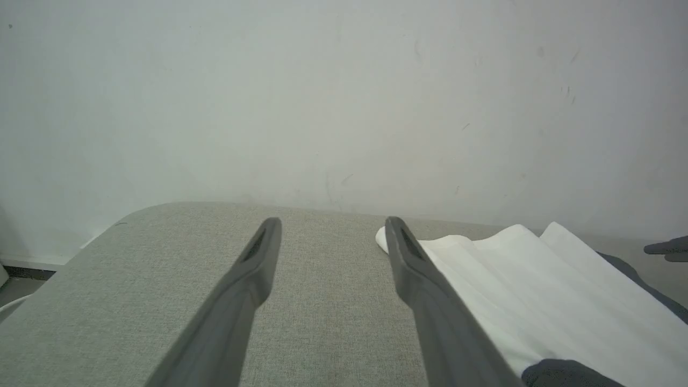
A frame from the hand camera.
Check whether the distance from the camera to the point at column 528, row 124 exceeds 82 centimetres.
No.
Guess how far the point at column 85, row 16 is from the lens. A rough figure will do. Don't use digits.
Forty centimetres.
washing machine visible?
No.
Point to the white wall.
column 344, row 97
